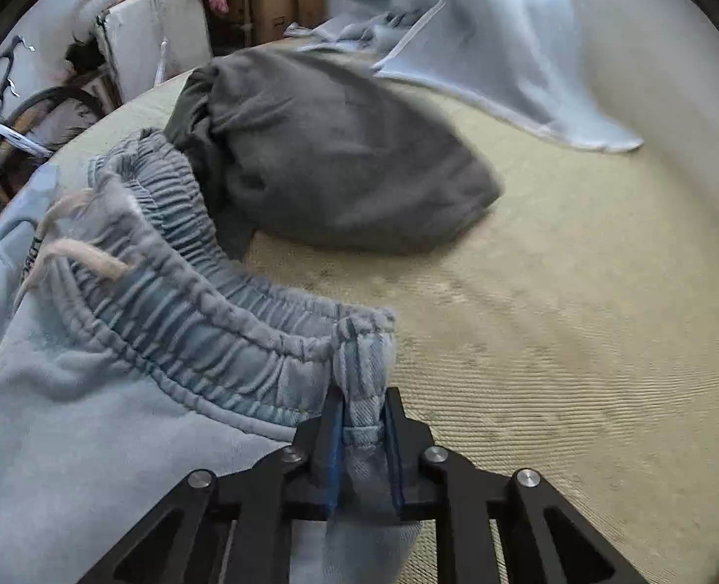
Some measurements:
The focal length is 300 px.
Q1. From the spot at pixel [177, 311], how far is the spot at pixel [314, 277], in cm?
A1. 10.5 cm

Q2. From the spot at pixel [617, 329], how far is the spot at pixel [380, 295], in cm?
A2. 20.2 cm

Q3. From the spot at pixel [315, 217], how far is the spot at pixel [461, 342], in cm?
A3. 12.4 cm

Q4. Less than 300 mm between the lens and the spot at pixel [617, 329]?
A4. yep

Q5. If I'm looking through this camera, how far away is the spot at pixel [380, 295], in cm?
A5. 20.5 cm

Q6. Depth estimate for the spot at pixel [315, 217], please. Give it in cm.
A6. 19.5 cm

